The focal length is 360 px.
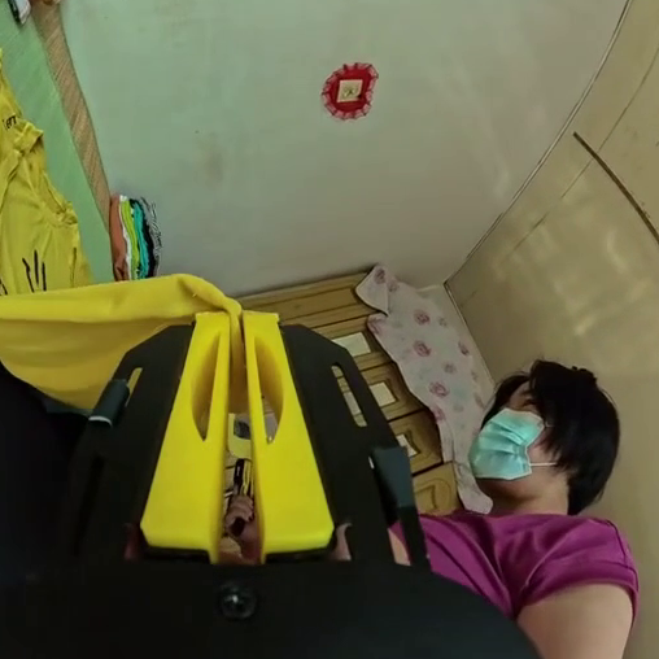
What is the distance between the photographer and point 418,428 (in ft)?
8.405

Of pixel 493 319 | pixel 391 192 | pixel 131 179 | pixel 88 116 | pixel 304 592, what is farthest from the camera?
pixel 493 319

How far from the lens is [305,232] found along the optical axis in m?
2.399

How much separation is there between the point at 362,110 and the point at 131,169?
1191mm

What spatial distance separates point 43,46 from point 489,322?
3.742 m

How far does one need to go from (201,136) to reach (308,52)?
621 millimetres

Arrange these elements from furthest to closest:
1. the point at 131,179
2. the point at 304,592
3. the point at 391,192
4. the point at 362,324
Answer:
the point at 362,324 → the point at 391,192 → the point at 131,179 → the point at 304,592

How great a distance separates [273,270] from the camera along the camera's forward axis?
2652mm

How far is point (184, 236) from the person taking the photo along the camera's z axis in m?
1.998

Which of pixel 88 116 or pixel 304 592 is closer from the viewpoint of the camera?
pixel 304 592

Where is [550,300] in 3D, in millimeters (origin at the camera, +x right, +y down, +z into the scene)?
(1867, -230, 2819)

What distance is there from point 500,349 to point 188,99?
3.274 m

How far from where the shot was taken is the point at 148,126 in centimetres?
130.9

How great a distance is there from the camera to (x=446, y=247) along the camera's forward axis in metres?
3.232

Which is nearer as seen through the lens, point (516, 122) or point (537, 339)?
point (516, 122)

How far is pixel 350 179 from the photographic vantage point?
6.885 ft

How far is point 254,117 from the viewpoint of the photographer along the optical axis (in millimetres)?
1508

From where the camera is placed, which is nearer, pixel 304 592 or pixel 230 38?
pixel 304 592

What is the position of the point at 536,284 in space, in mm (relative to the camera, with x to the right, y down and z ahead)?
(1788, -365, 2914)

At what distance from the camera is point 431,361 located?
8.994 ft

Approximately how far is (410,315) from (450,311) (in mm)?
1026

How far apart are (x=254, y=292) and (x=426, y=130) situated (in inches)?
65.85

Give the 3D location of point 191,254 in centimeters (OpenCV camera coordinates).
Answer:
(-85.9, -47.8, 215.1)
